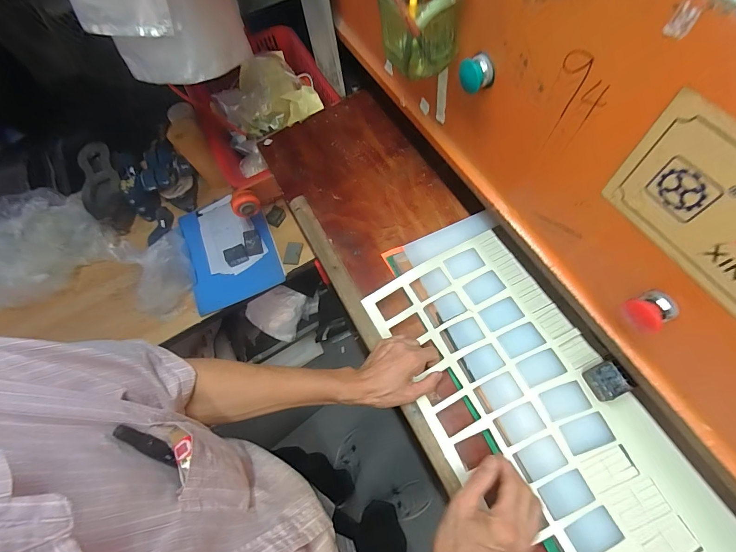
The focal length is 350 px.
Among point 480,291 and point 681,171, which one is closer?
point 681,171

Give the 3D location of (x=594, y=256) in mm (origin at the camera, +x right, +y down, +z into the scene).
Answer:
(260, -23, 408)

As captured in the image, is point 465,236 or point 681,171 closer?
point 681,171

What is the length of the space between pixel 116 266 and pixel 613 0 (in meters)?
1.129

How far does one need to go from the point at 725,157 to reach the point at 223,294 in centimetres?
88.3

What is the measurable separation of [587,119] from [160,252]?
809 millimetres

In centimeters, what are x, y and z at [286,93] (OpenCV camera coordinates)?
(-22.3, -49.8, 96.8)

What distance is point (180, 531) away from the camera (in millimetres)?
250

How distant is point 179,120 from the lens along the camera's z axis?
2.854 feet

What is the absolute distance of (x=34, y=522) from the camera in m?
0.162

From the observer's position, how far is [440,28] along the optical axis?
408mm

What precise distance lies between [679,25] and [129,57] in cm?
66.3

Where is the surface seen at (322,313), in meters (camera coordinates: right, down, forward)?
(-0.171, 0.142, 1.346)

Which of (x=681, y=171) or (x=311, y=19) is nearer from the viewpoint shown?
(x=681, y=171)

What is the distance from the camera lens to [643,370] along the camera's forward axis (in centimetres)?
40.8

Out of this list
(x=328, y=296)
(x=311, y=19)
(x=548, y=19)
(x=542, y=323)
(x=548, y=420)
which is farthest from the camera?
(x=328, y=296)

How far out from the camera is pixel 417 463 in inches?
48.93

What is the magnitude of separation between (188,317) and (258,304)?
419 mm

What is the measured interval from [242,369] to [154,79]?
1.557 ft

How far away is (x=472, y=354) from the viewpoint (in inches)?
20.67

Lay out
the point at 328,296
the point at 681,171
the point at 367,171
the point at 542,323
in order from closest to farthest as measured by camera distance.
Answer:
the point at 681,171 → the point at 542,323 → the point at 367,171 → the point at 328,296

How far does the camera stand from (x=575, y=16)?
0.292m

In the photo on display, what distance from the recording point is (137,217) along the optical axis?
3.177 ft
